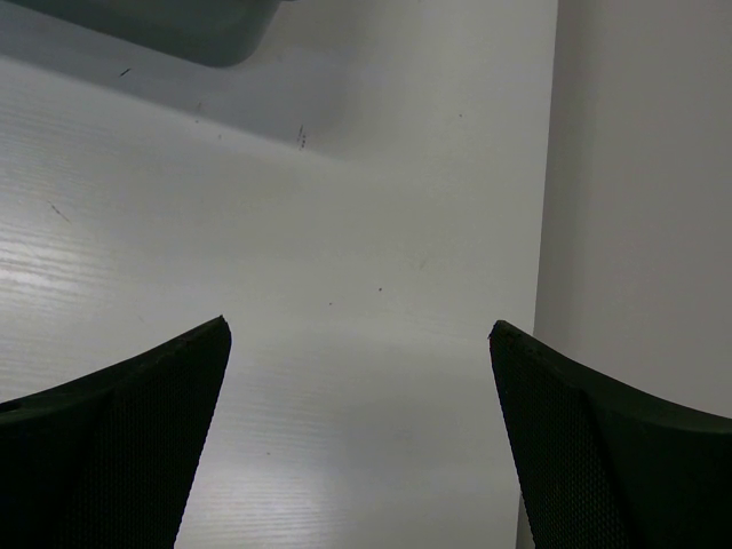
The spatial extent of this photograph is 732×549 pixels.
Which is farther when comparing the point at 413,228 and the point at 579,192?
the point at 579,192

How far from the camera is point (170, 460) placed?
0.107m

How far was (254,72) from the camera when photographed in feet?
1.029

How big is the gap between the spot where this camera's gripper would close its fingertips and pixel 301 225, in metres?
0.184

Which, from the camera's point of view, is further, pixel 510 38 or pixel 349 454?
pixel 510 38

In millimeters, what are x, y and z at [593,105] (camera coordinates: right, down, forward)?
(204, -156, 420)

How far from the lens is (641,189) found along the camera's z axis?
1.204 feet

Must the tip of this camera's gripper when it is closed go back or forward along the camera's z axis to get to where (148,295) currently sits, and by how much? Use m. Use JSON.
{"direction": "forward", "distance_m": 0.126}

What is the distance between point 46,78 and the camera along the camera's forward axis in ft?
0.861

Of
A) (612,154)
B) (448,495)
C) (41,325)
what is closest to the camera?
(41,325)

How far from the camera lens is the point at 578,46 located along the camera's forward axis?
447 millimetres

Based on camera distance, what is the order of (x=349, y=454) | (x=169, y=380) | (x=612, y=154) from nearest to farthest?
1. (x=169, y=380)
2. (x=349, y=454)
3. (x=612, y=154)

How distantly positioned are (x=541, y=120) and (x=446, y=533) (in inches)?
14.54

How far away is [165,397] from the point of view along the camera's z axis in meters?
0.104

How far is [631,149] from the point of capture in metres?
0.380

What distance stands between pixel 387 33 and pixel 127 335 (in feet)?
0.970

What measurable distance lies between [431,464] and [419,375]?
7.0cm

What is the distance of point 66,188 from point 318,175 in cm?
15.6

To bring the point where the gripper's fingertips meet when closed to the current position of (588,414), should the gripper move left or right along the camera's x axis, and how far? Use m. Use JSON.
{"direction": "right", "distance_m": 0.044}

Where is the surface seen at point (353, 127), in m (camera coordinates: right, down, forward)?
(-0.017, -0.110, 0.342)

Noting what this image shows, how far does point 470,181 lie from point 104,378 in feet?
1.102

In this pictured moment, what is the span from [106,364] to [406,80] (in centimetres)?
29.8

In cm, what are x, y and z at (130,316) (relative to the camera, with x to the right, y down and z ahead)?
(-14.9, 2.7, 27.1)

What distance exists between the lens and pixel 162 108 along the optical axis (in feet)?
0.943

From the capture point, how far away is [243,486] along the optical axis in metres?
0.289

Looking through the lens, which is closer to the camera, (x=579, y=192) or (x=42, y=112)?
(x=42, y=112)

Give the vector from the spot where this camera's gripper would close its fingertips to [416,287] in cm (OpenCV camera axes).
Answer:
(3.8, -0.6, 20.4)
